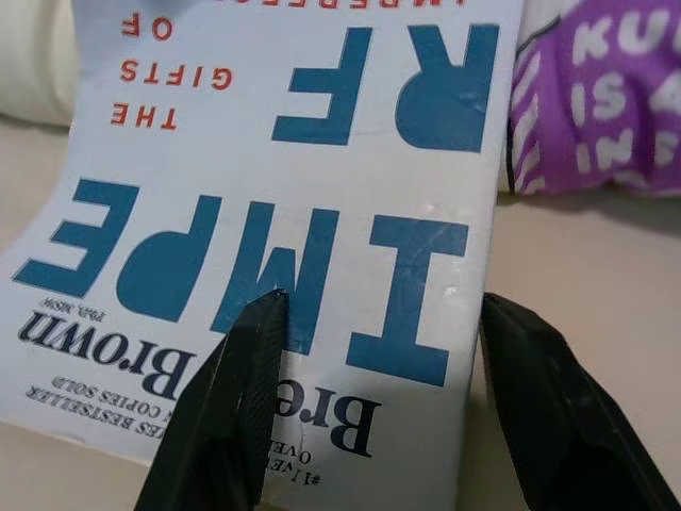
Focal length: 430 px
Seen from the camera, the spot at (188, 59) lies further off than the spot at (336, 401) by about 3.7 centimetres.
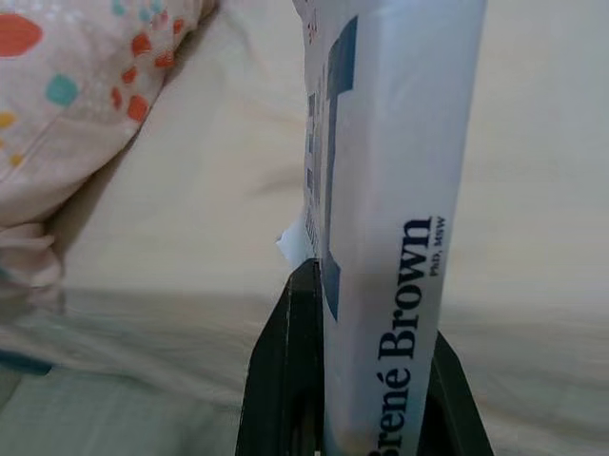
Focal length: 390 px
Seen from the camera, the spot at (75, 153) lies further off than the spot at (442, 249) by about 30.0 centimetres.
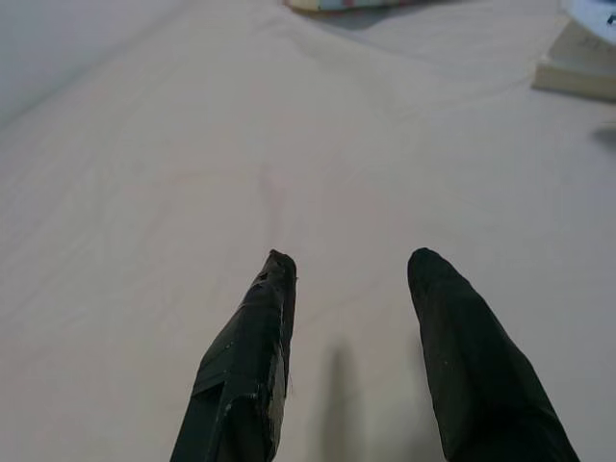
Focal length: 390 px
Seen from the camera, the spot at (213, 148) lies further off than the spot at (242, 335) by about 29.9 centimetres.
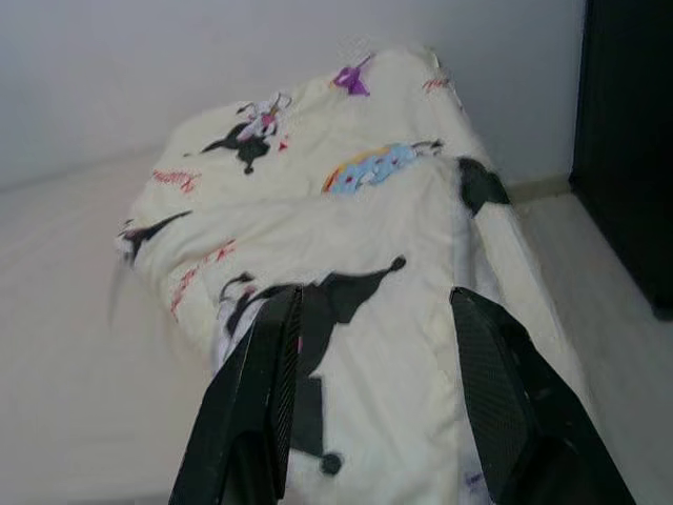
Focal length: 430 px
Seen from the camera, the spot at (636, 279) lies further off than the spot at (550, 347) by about 55.4 centimetres.
